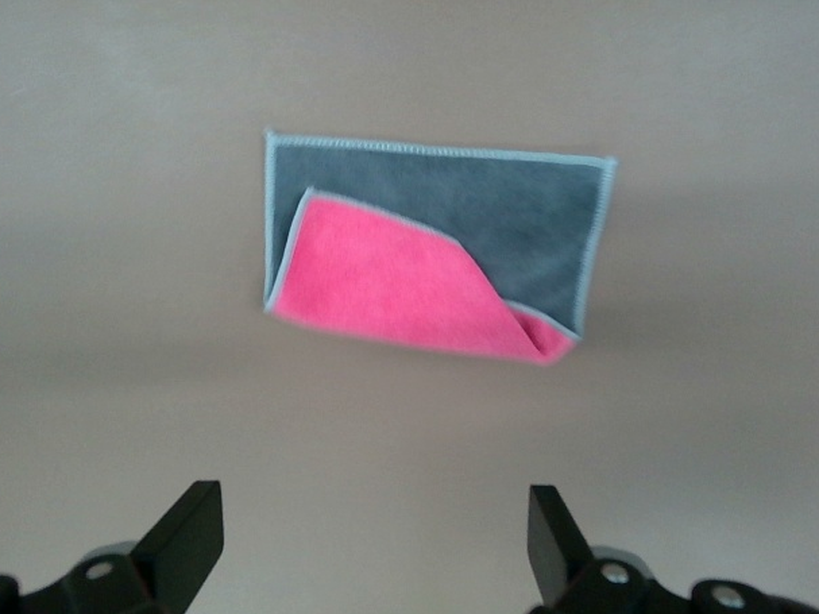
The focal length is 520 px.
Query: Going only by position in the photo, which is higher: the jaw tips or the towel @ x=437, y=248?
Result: the towel @ x=437, y=248
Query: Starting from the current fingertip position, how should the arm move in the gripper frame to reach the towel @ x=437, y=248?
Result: 29 millimeters right / 74 millimeters up / 224 millimeters forward
